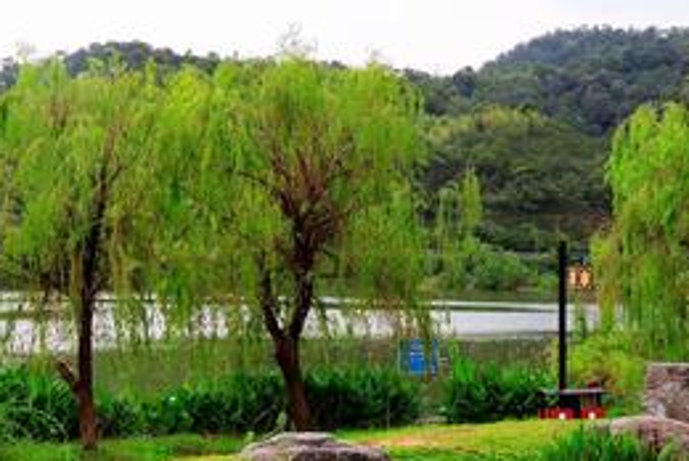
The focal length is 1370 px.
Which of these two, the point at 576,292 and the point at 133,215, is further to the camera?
the point at 576,292

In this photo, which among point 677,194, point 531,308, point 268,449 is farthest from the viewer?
point 531,308

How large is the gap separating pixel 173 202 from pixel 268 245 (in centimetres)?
115

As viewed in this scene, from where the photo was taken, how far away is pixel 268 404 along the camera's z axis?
14.5 m

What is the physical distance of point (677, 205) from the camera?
1590 cm

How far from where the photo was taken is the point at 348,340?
1453cm

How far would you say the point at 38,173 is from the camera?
1219cm

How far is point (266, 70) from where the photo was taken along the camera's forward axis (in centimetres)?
1386

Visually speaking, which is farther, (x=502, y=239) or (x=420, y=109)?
(x=502, y=239)

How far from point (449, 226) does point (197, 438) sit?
3.63 metres

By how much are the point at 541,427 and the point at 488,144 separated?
24.8 metres

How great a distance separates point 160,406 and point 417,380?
132 inches

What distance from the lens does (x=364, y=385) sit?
15.1 metres

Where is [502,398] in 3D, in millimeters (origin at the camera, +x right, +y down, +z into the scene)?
(1824, 1949, 15814)

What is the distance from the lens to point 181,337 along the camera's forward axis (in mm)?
13954

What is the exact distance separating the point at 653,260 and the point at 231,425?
18.1ft

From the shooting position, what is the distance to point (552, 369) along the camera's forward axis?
17.2 metres

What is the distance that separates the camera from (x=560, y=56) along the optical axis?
245ft

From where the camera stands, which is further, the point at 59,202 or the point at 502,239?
the point at 502,239

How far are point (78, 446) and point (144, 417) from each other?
133 cm

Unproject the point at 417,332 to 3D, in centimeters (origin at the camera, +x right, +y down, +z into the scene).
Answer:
(76, 107, 1434)

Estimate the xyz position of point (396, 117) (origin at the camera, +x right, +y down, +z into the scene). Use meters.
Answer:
(0.52, -1.12, 13.83)

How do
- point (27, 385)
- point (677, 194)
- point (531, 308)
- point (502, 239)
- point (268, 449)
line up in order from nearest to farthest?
1. point (268, 449)
2. point (27, 385)
3. point (677, 194)
4. point (502, 239)
5. point (531, 308)
